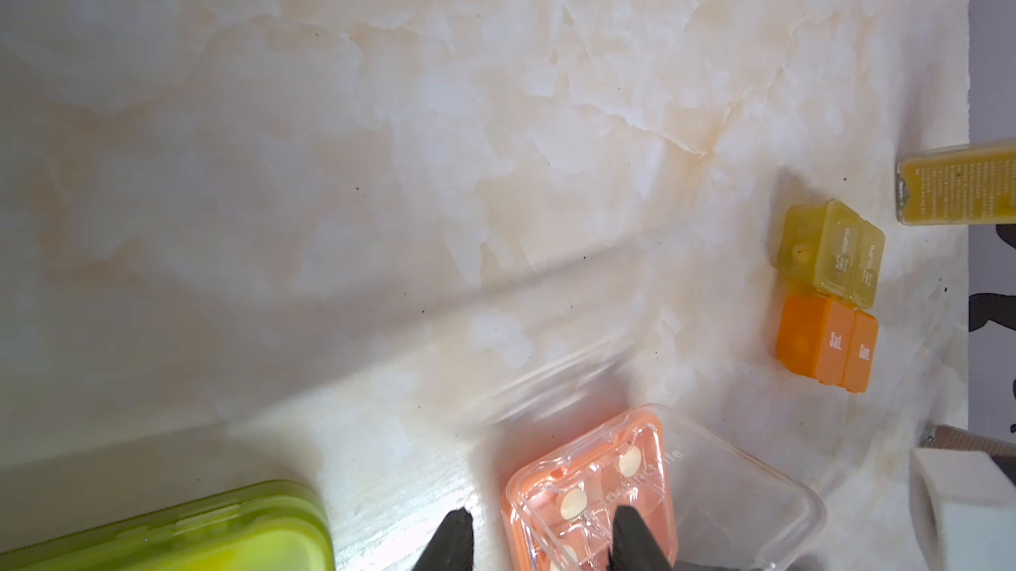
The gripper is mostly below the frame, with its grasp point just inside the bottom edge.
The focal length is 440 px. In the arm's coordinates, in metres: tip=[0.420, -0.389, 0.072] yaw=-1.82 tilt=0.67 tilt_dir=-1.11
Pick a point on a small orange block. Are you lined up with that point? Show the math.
Small orange block: pixel (815, 333)
Spot straight below the gripper: (446, 452)
Offset right in the image ≈ 0.193 m
Offset up in the image ≈ 0.024 m
Image right, in the arm's axes = (cos(yaw), sin(yaw)) = (cos(-1.82), sin(-1.82)) = (-0.247, -0.969)
Image up, in the arm's axes = (-sin(yaw), cos(yaw)) = (0.969, -0.247)
Move = offset right × image right + offset up × image up = 0.193 × (-0.247, -0.969) + 0.024 × (0.969, -0.247) = (-0.024, -0.193) m
Goal = tip + move = (0.420, -0.389) + (-0.024, -0.193) = (0.396, -0.582) m
Distance to move = √((-0.024)² + (-0.193)²) = 0.194 m
Lined up (within 0.02 m)? 0.194 ≥ 0.02, so no
